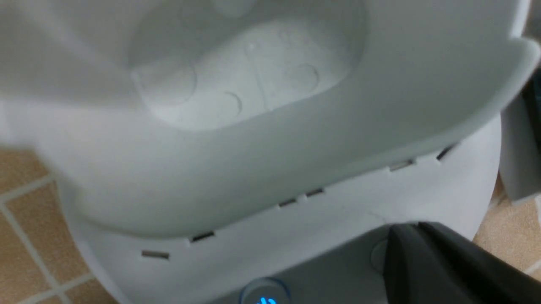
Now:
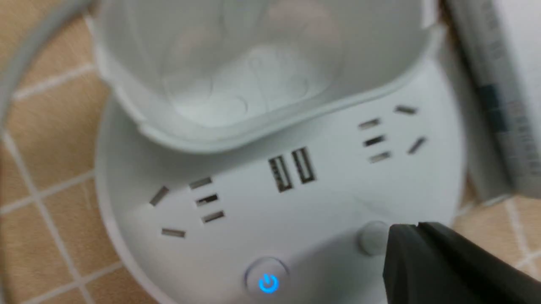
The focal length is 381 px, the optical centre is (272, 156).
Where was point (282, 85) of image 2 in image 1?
[286, 77]
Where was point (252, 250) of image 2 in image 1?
[249, 272]
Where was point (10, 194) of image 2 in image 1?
out of view
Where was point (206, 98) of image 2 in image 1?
[189, 95]
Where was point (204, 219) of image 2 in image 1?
[192, 240]
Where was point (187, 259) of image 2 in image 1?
[174, 284]
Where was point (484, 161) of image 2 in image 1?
[519, 154]
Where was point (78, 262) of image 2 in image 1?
[55, 269]
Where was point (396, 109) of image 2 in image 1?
hidden
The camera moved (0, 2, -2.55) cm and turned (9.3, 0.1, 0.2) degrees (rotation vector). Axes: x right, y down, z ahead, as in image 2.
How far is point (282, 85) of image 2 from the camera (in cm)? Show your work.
Match in image 1: (286, 77)
Lens distortion: small
Corrected for the turn = (286, 77) rotated by (-9.3, -0.1, -0.2) degrees = (285, 140)
Shift in y = 140 − 85 = 55 px
Pixels from centre = 140 − 156 = -16 px
Depth = (focal length × move down − pixels from centre × move ahead) / shift = (381 × 2 − (-16) × (-2.55)) / 55 = (762 − 40.8) / 55 = 721.2 / 55 = 13.1 cm
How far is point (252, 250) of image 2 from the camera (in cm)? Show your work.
Match in image 1: (249, 272)
Lens distortion: small
Corrected for the turn = (249, 272) rotated by (-9.3, -0.1, -0.2) degrees = (247, 344)
Shift in y = 344 − 250 = 94 px
Pixels from centre = 344 − 156 = 188 px
Depth = (focal length × move down − pixels from centre × move ahead) / shift = (381 × 2 − 188 × (-2.55)) / 94 = (762 − (-479.4)) / 94 = 1241.4 / 94 = 13.2 cm
